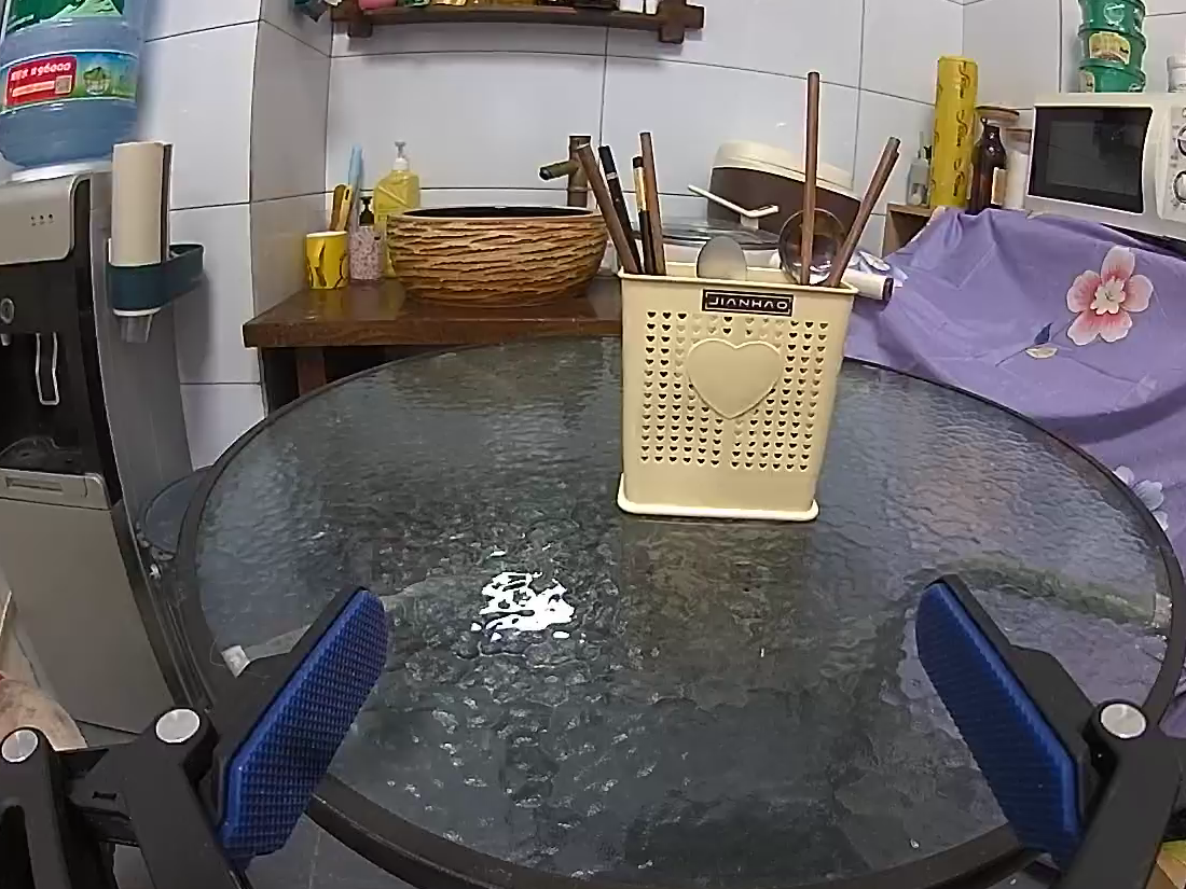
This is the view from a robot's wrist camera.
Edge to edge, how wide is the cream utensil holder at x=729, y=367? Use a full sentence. To fit around the cream utensil holder at x=729, y=367, the fingers should spread 5.2 in.
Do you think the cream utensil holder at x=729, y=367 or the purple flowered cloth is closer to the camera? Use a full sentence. For the cream utensil holder at x=729, y=367 versus the purple flowered cloth, closer to the camera is the cream utensil holder.
